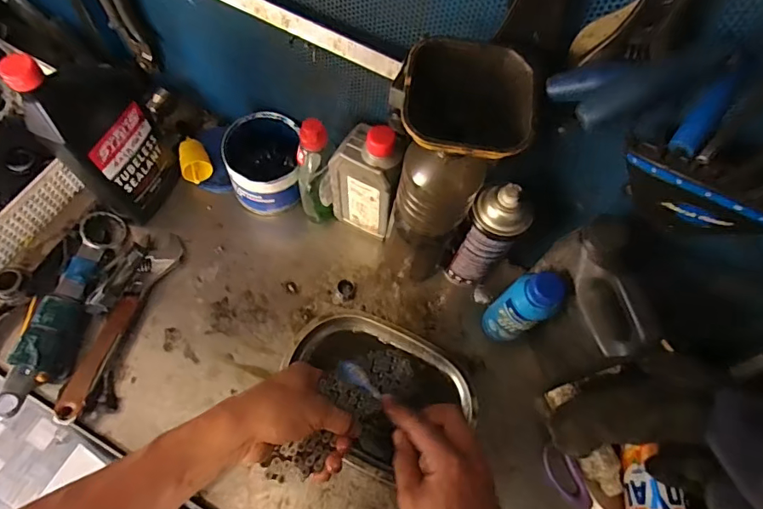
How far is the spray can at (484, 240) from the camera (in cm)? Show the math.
Opposite edges: (522, 189), (446, 276)
Physical span ≈ 12.9 cm
Span in pixels = √((522 − 446)² + (276 − 189)²) = 116 px
Focal length ≈ 470 px
Distance from the camera = focal length × physical span / span in pixels = 470 × 12.9 / 116 = 52.3 cm
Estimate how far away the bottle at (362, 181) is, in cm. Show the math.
Opposite edges: (385, 124), (360, 230)
Physical span ≈ 13.1 cm
Span in pixels = √((385 − 360)² + (230 − 124)²) = 109 px
Distance from the camera = focal length × physical span / span in pixels = 470 × 13.1 / 109 = 56.5 cm
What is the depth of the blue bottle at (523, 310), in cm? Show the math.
Opposite edges: (483, 332), (563, 278)
Physical span ≈ 10.5 cm
Span in pixels = √((563 − 483)² + (332 − 278)²) = 97 px
Distance from the camera = focal length × physical span / span in pixels = 470 × 10.5 / 97 = 50.9 cm
